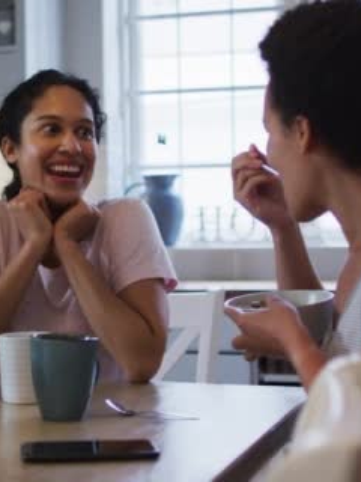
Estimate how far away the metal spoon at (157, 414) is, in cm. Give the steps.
Opposite edges: (103, 400), (197, 419)
Actual span across the line of sight: about 12.4 cm
Apparent span = sqrt((197 - 103)^2 + (419 - 400)^2) = 96 px
Focal length: about 980 px
Distance = focal length * actual span / apparent span = 980 * 12.4 / 96 = 126.6 cm
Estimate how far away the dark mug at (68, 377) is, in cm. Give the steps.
Opposite edges: (64, 333), (64, 422)
Actual span across the line of sight: about 11.0 cm
Apparent span = 422 - 333 = 89 px
Distance = focal length * actual span / apparent span = 980 * 11.0 / 89 = 121.1 cm
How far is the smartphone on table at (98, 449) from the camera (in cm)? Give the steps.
Opposite edges: (20, 452), (157, 449)
Actual span across the line of sight: about 14.4 cm
Apparent span = sqrt((157 - 20)^2 + (452 - 449)^2) = 137 px
Distance = focal length * actual span / apparent span = 980 * 14.4 / 137 = 103.0 cm
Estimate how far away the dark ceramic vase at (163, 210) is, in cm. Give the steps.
Opposite edges: (158, 174), (171, 246)
Actual span across the line of sight: about 25.7 cm
Apparent span = sqrt((171 - 158)^2 + (246 - 174)^2) = 73 px
Distance = focal length * actual span / apparent span = 980 * 25.7 / 73 = 345.0 cm
